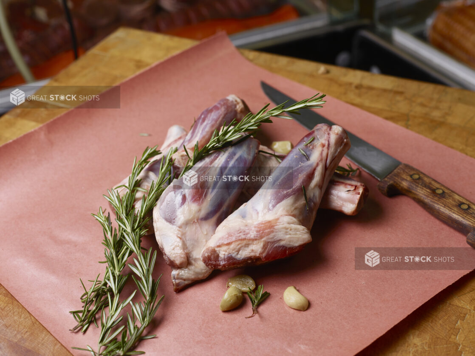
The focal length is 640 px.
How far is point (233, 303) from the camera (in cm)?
63.5
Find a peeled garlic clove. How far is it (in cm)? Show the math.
Position in the image: (241, 282)
Edges: (227, 280), (255, 284)
Span in the image = √((255 − 227)² + (284 − 280)²) = 28 px
True span ≈ 2.8 cm
Depth = focal length × true span / span in the image = 640 × 2.8 / 28 = 64.0 cm
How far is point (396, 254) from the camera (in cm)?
67.8
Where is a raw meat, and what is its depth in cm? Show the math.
Position in the image: (280, 205)
Edges: (222, 269), (345, 132)
Span in the image = √((345 − 222)² + (269 − 132)²) = 184 px
True span ≈ 18.6 cm
Depth = focal length × true span / span in the image = 640 × 18.6 / 184 = 64.7 cm
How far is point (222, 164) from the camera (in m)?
0.681
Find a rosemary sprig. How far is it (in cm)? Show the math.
Position in the image: (248, 126)
Edges: (181, 172), (324, 94)
Span in the image = √((324 − 181)² + (172 − 94)²) = 163 px
True span ≈ 17.7 cm
Depth = focal length × true span / span in the image = 640 × 17.7 / 163 = 69.5 cm
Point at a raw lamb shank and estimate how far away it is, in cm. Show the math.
Position in the image: (200, 209)
Edges: (173, 287), (249, 138)
Span in the image = √((249 − 173)² + (287 − 138)²) = 167 px
True span ≈ 17.2 cm
Depth = focal length × true span / span in the image = 640 × 17.2 / 167 = 65.9 cm
